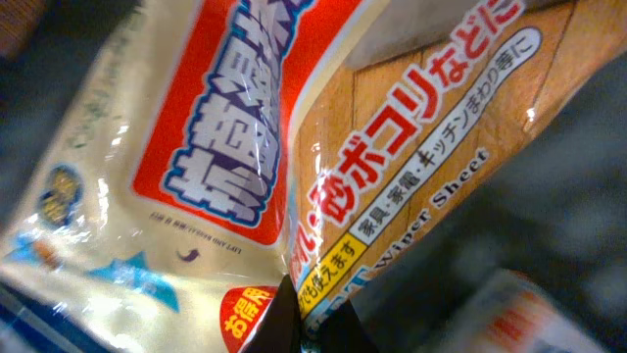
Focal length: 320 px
the point at (175, 267)/the point at (348, 327) closer to camera	The point at (348, 327).
the point at (364, 248) range from camera	6.8 centimeters.
viewer distance to the point at (92, 154)	12.6 centimeters.
depth reading for the point at (269, 171)	12.1 centimeters.
the point at (506, 218) depth value	11.0 centimeters.
